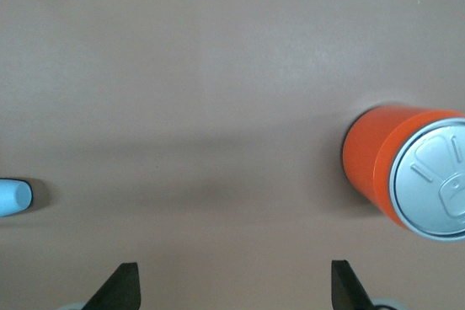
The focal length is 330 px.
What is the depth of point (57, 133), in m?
0.614
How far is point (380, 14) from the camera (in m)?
0.580
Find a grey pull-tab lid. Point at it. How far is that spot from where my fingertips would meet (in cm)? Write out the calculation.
Where the fingertips would meet: at (235, 265), depth ≈ 16.4 cm
Grey pull-tab lid: at (452, 174), depth ≈ 41.6 cm
Forward = object depth - fingertip depth = 41.6 - 16.4 = 25.2 cm
Right of the fingertips ≈ 26.2 cm
Down from the fingertips ≈ -2.4 cm
Distance = sqrt(forward^2 + right^2 + down^2) = sqrt(25.2^2 + 26.2^2 + (-2.4)^2) = 36.4 cm
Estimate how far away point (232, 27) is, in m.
0.583
